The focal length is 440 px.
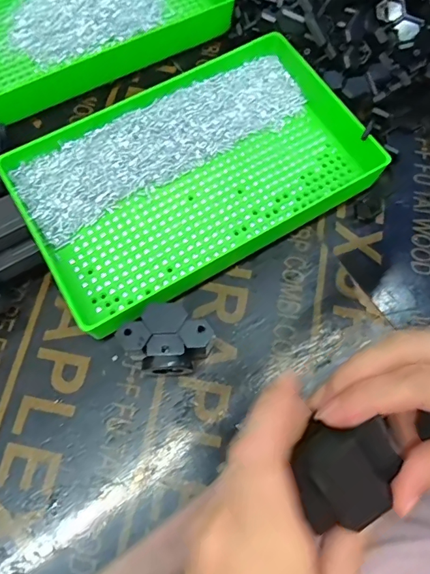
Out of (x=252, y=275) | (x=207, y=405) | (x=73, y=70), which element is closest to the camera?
(x=207, y=405)

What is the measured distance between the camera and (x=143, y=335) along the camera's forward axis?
265 millimetres

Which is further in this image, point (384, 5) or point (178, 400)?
point (384, 5)

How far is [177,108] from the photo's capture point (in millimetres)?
338

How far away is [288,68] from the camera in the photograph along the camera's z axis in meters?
0.359

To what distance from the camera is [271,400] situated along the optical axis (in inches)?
7.53

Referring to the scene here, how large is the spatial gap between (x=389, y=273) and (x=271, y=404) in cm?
18.4

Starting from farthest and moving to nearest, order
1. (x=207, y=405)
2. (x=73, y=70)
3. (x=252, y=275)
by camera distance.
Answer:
(x=73, y=70), (x=252, y=275), (x=207, y=405)

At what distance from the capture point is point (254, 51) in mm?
359

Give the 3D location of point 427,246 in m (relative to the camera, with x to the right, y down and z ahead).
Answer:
(0.162, -0.031, 0.334)

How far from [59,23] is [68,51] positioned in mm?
25

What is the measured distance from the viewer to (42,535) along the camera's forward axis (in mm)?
267

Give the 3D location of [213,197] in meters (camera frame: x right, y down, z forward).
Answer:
(-0.001, -0.068, 0.332)

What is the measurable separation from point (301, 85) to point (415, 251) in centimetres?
16.2

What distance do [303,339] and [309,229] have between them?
0.284 feet

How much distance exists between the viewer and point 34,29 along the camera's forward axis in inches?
14.63

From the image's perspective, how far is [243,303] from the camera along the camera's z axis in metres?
0.317

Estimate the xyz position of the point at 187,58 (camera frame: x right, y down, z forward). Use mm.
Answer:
(-25, -210, 401)

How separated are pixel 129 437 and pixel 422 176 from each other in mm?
299

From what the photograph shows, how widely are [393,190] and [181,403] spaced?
23.1cm

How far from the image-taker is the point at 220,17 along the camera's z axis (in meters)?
0.378

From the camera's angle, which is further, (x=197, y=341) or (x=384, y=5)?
(x=384, y=5)

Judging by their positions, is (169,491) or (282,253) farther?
(282,253)
